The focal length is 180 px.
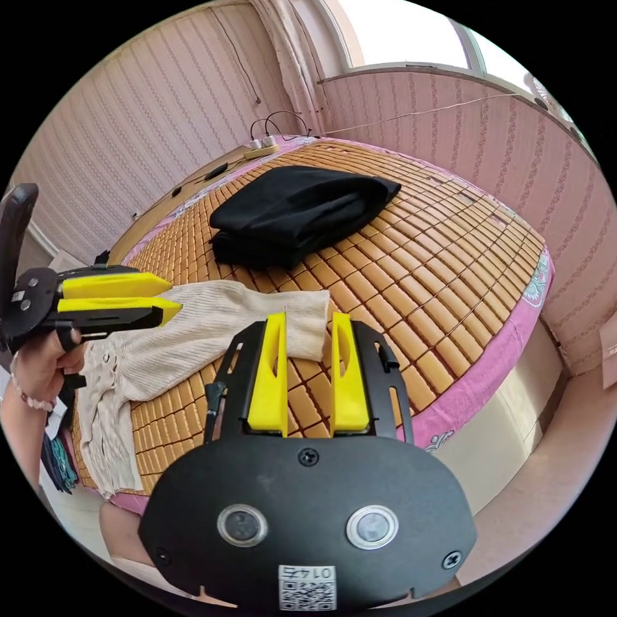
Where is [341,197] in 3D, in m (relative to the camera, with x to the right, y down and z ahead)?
(0.042, -0.141, 0.206)

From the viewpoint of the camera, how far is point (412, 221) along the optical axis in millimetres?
234

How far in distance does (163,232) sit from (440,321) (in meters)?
0.827

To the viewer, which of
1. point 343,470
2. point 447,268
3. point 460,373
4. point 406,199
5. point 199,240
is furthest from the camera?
point 199,240

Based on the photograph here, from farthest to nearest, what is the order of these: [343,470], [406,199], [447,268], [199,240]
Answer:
[199,240] → [406,199] → [447,268] → [343,470]

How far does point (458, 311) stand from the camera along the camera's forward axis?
0.157 meters

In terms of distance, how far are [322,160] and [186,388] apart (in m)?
0.631

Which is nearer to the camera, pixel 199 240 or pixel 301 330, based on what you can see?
pixel 301 330

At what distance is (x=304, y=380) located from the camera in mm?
166

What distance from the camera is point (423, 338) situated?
155 mm

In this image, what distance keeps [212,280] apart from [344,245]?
215 millimetres

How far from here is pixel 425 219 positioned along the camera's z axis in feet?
0.760

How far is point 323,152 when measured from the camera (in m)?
0.480

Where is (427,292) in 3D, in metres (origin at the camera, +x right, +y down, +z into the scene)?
(0.132, -0.018, 0.176)

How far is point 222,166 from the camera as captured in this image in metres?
0.698

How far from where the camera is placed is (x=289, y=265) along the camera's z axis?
212mm

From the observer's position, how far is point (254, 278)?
9.80 inches

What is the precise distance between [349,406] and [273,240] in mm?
181

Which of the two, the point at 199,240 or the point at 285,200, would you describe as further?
the point at 199,240

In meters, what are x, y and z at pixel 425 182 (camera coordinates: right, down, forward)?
(0.246, -0.267, 0.283)

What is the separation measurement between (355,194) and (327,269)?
11.1cm
